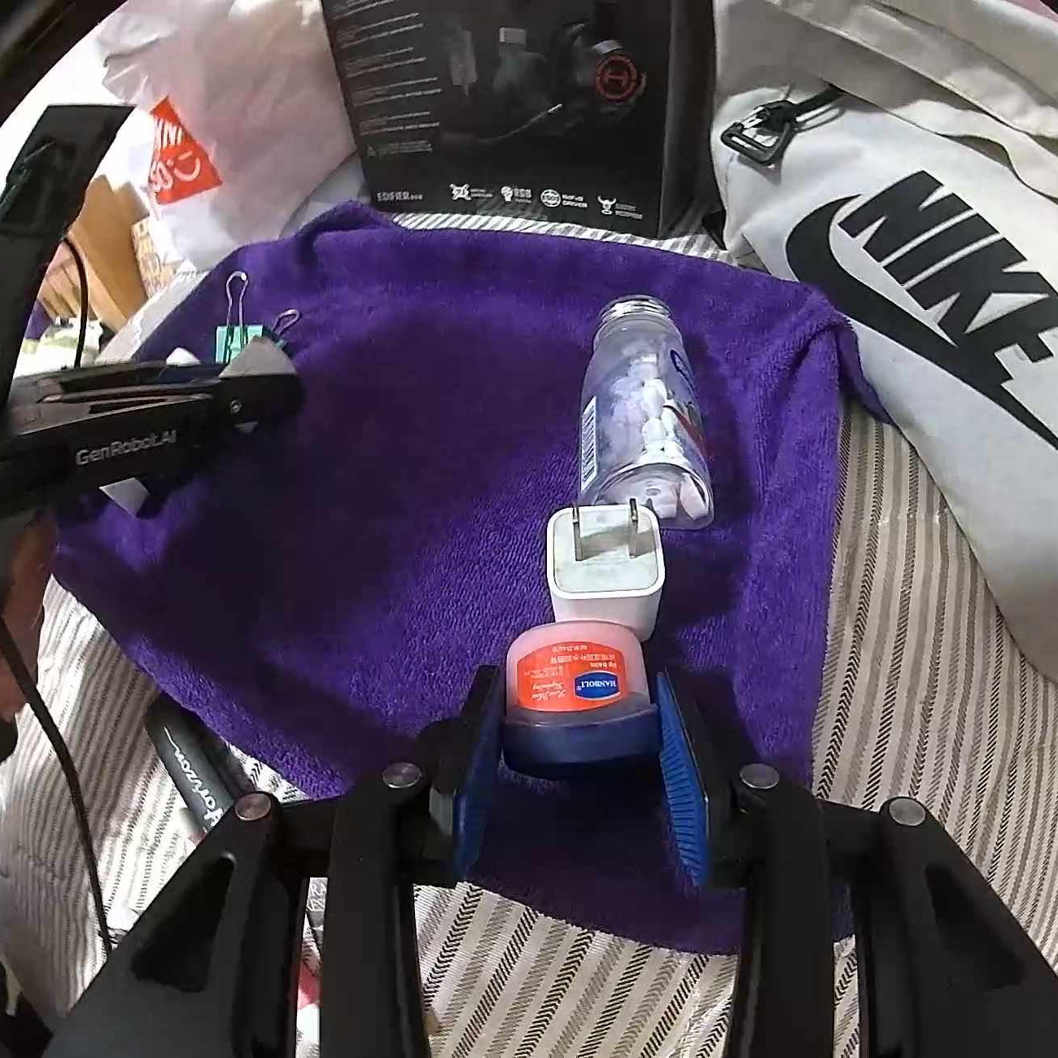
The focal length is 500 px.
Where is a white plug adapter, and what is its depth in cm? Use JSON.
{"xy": [605, 570], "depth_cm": 11.5}
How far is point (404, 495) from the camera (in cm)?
16.0
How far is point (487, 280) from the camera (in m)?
0.194
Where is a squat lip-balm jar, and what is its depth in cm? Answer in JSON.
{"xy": [577, 692], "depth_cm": 10.5}
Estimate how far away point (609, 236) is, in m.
0.243
